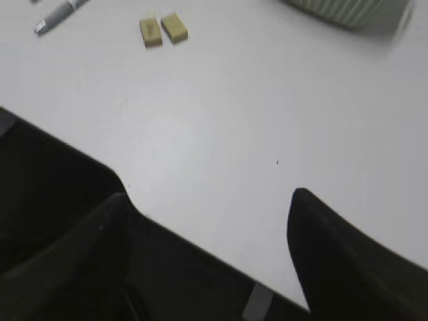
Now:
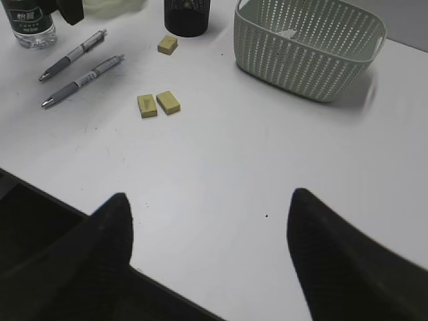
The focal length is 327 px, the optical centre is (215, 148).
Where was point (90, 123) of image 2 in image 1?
[89, 52]
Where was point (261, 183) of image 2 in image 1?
[275, 123]
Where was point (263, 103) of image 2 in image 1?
[281, 30]
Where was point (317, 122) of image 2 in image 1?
[342, 53]
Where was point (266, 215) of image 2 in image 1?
[278, 158]
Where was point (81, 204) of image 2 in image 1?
[86, 143]
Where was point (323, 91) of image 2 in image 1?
[352, 14]
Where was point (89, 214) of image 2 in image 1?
[94, 153]
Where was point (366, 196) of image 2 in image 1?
[386, 138]
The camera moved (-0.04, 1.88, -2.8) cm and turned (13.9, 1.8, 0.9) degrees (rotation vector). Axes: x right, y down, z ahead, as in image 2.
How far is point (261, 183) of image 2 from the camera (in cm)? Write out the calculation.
Same point in image 1: (275, 123)
Lens distortion: small
With the camera's turn undone = (275, 123) rotated by (-13.9, -1.8, -0.9) degrees = (265, 202)
Shift in y = 202 - 183 = 19 px
Pixels from centre = 202 - 148 = 54 px
Depth = (focal length * move down - pixels from centre * move ahead) / shift = (327 * 1.88 - 54 * (-2.8)) / 19 = (614.76 - (-151.2)) / 19 = 765.96 / 19 = 40.3 cm
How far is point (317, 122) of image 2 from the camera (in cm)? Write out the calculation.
Same point in image 1: (342, 53)
Lens distortion: small
With the camera's turn undone = (342, 53) rotated by (-13.9, -1.8, -0.9) degrees = (325, 134)
Shift in y = 134 - 122 = 12 px
Pixels from centre = 134 - 148 = -14 px
Depth = (focal length * move down - pixels from centre * move ahead) / shift = (327 * 1.88 - (-14) * (-2.8)) / 12 = (614.76 - 39.2) / 12 = 575.56 / 12 = 48.0 cm
